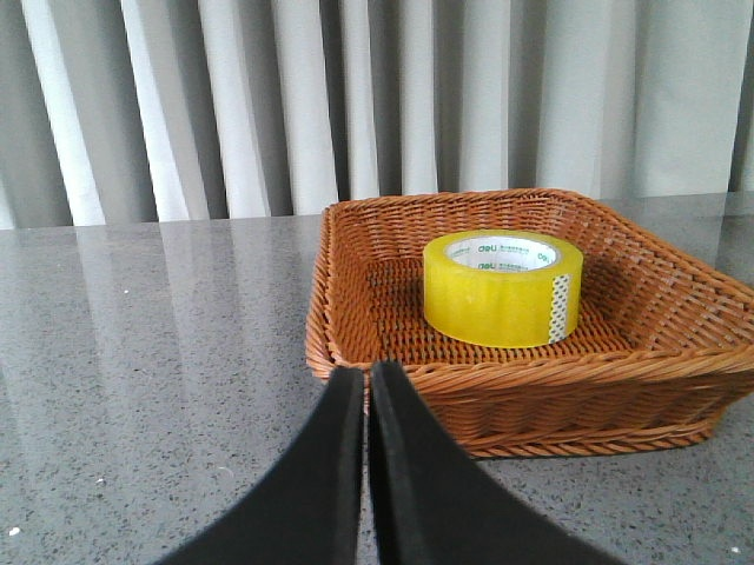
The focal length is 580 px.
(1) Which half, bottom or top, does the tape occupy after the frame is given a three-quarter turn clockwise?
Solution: Top.
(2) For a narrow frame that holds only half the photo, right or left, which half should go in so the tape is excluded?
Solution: Left.
